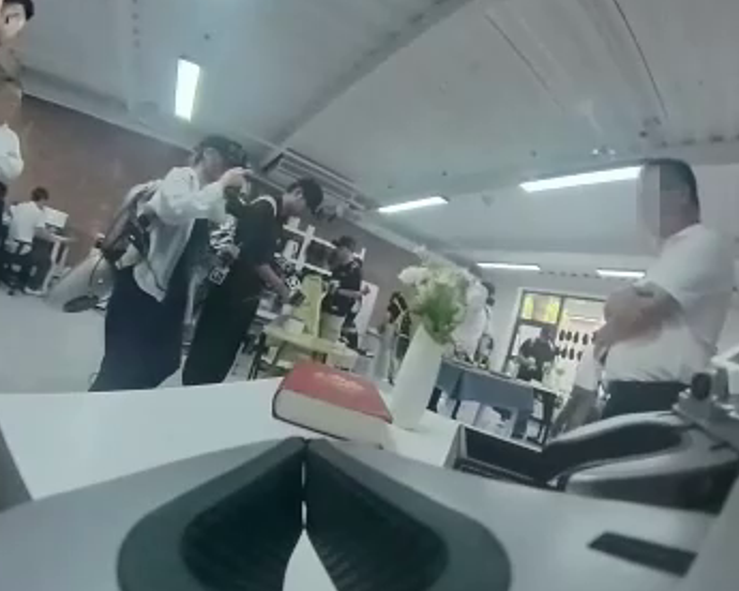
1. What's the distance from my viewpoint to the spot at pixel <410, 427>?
0.61 m
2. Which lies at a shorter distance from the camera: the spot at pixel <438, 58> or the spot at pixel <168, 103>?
the spot at pixel <438, 58>
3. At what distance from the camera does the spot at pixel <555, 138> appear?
2.65 m
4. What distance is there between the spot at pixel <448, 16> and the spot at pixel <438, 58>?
0.57 m
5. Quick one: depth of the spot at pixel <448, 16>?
1.55 m
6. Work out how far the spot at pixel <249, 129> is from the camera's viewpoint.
3.72 m
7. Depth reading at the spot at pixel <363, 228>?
4.87 m
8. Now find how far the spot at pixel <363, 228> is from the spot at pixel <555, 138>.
2.88 m
